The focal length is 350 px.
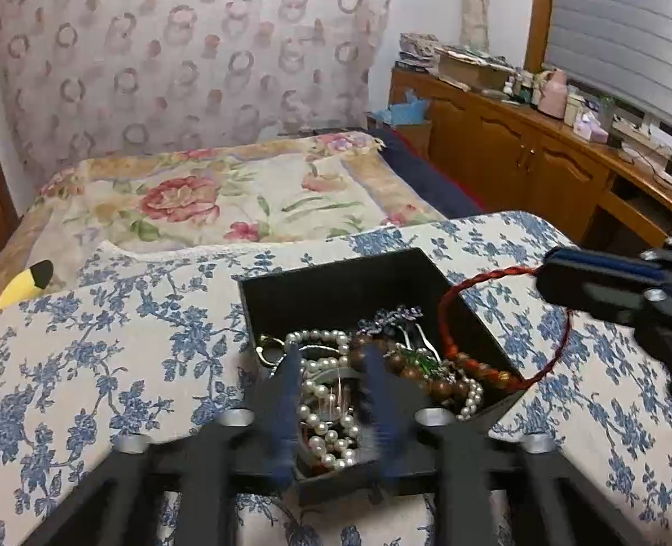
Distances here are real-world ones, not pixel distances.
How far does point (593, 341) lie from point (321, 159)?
1088 mm

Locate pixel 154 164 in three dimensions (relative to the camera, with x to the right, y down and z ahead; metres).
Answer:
(-0.663, -0.391, 1.097)

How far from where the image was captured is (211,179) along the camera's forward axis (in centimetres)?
103.5

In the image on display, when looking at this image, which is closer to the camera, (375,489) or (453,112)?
(375,489)

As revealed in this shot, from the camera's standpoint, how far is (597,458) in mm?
168

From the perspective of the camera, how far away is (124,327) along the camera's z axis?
23.7 cm

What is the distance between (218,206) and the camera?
0.92 meters

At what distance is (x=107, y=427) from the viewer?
0.17m

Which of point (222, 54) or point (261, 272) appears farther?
point (222, 54)

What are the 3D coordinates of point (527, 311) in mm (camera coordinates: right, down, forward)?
(175, 36, 281)

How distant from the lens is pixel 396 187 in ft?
3.48

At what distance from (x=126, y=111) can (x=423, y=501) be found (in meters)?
2.04

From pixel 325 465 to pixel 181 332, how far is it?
0.15 metres

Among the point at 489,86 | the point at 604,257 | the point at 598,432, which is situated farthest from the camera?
the point at 489,86

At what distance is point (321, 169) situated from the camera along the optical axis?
3.691 feet

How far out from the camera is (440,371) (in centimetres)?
19.9

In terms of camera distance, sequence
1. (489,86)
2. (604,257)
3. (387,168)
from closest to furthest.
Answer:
(604,257)
(387,168)
(489,86)

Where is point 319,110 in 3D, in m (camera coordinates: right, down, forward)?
(-0.097, -0.989, 1.946)

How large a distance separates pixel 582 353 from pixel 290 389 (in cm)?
27.6

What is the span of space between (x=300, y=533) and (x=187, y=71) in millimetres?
1984

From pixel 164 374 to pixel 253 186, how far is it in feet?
2.91

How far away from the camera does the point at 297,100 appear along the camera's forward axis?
6.118 ft

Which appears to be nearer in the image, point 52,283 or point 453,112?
point 52,283
